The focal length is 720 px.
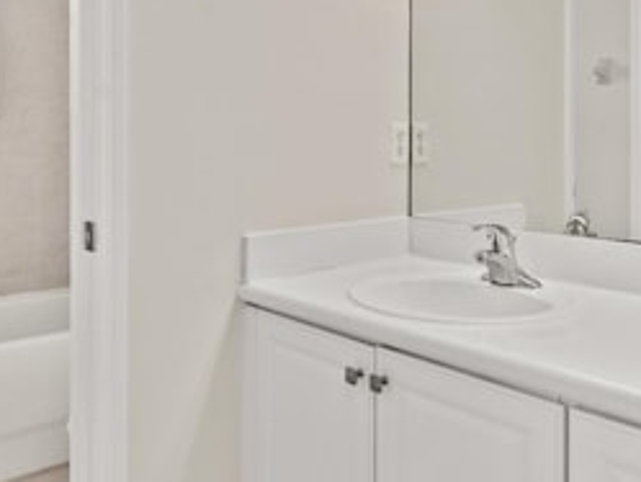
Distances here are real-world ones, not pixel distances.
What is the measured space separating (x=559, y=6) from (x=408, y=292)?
800mm

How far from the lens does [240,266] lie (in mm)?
1696

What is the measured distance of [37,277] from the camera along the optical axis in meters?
3.39

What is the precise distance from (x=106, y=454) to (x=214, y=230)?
50 cm

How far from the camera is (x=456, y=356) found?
47.5 inches

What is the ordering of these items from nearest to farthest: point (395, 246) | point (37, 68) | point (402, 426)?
point (402, 426) → point (395, 246) → point (37, 68)

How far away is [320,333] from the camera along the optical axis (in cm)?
150

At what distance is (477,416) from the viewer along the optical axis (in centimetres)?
119

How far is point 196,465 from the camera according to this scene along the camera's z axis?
1.68m

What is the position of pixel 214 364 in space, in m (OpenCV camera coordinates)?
(-0.23, 0.27, 1.69)

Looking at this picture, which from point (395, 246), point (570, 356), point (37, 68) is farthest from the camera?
point (37, 68)

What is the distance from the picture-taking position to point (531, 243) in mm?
1780

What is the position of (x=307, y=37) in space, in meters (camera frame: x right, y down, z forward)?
(-0.03, -0.51, 1.74)

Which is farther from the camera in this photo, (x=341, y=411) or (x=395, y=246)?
(x=395, y=246)

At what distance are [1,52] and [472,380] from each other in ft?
9.16

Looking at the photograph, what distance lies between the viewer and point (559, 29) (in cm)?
170

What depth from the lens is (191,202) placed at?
1.59 m

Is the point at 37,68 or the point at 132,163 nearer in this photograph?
the point at 132,163

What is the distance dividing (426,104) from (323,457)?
980 millimetres

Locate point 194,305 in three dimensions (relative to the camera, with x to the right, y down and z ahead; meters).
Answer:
(-0.27, 0.13, 1.62)

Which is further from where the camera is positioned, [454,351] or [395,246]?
[395,246]

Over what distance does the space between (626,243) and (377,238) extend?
0.66m

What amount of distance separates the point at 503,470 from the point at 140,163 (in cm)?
90
